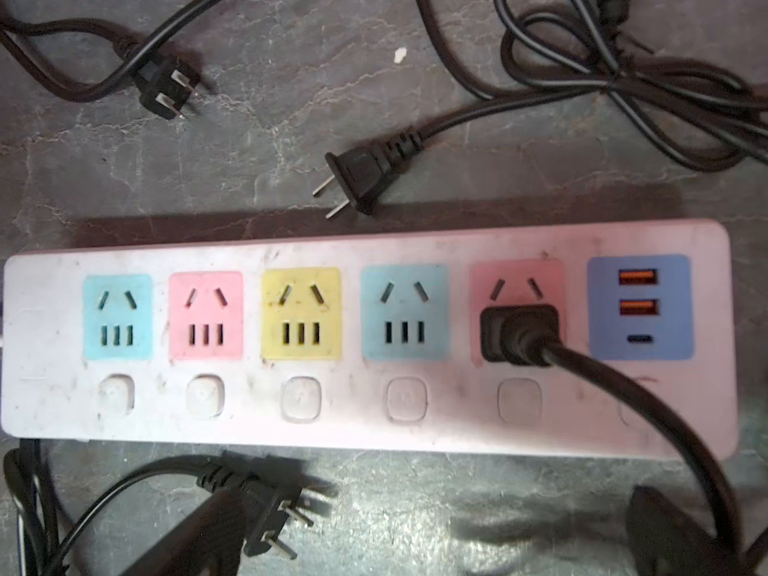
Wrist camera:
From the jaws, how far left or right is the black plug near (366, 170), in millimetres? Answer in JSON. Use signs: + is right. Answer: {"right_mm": -31}
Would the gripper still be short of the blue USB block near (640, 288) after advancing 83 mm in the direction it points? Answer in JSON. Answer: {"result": false}
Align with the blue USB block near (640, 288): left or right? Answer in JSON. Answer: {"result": "right"}
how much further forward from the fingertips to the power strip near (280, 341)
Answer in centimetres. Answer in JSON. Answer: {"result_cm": 6.8}
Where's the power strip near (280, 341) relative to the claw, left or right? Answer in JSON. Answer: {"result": "left"}
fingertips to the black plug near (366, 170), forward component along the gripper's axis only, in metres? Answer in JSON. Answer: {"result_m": 0.111}
